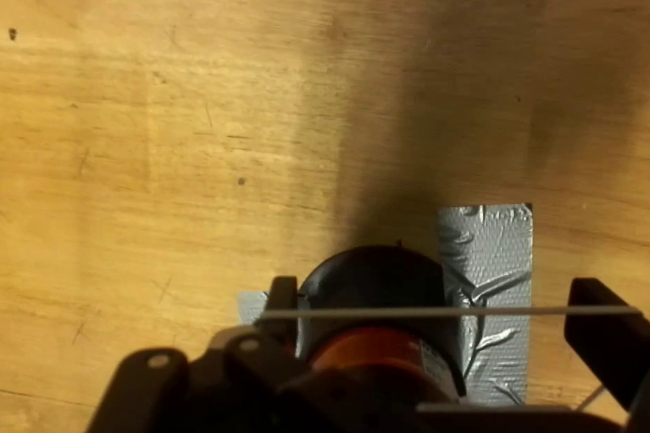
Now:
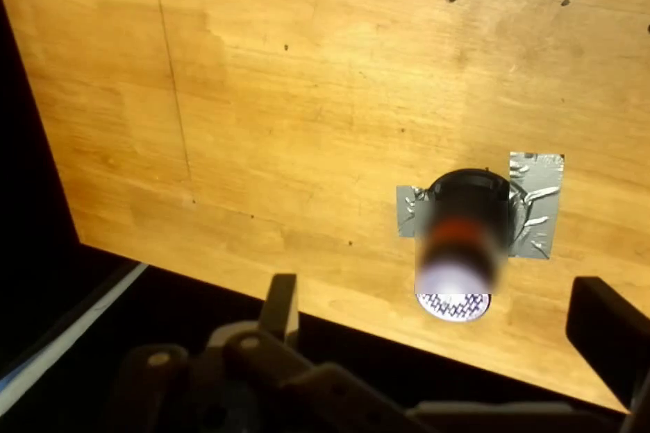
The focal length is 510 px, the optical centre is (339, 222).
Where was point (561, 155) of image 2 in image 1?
[526, 206]
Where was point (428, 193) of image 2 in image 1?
[297, 298]
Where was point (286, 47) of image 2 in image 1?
[13, 33]
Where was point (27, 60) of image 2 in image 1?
out of view
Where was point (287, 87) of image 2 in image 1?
[19, 114]
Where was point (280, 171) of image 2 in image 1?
[17, 285]
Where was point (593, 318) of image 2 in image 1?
on the gripper
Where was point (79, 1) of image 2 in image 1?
out of view
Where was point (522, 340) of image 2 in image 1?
out of view
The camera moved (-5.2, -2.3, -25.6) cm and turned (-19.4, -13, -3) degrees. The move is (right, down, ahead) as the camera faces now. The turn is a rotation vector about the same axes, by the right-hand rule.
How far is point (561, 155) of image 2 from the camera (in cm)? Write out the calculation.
In image 1: (526, 206)
Lens distortion: small
Without the rotation = (526, 206) rotated by (19.4, 13, 3) degrees = (699, 25)
Shift in x = 699 − 561 = 138 px
Pixels from centre = 699 − 339 = 360 px
Depth = (focal length × move right − pixels from centre × move ahead) / shift = (510 × (-5.2) − 360 × (-25.6)) / 138 = (-2652 − (-9216)) / 138 = 6564 / 138 = 47.6 cm
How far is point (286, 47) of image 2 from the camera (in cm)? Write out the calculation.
In image 1: (13, 33)
Lens distortion: small
Without the rotation = (13, 33) rotated by (19.4, 13, 3) degrees = (126, -178)
Shift in y = -178 − 47 = -225 px
Pixels from centre = -178 − 222 = -400 px
Depth = (focal length × move down − pixels from centre × move ahead) / shift = (510 × (-2.3) − (-400) × (-25.6)) / (-225) = (-1173 − 10240) / (-225) = -11413 / (-225) = 50.7 cm
